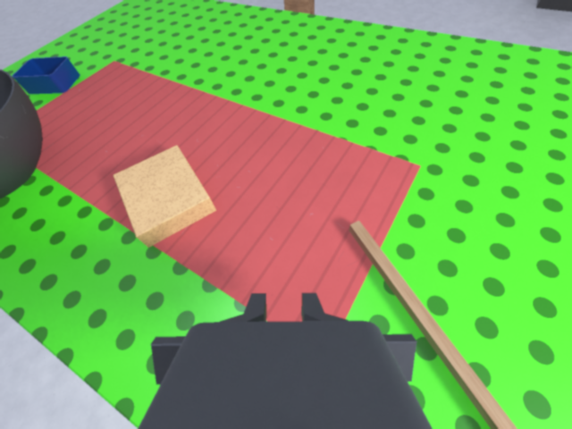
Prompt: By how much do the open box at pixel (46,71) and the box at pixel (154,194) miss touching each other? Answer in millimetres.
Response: 248 mm

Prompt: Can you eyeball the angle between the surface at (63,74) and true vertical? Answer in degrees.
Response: 0 deg

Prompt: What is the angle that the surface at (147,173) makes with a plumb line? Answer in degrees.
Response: 90 deg

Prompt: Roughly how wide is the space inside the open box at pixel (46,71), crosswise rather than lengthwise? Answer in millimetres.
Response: 47 mm

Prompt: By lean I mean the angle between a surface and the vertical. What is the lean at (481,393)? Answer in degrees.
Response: 89 deg

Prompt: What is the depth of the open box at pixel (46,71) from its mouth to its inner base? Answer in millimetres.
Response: 25 mm

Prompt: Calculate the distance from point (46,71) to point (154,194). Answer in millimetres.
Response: 375 mm

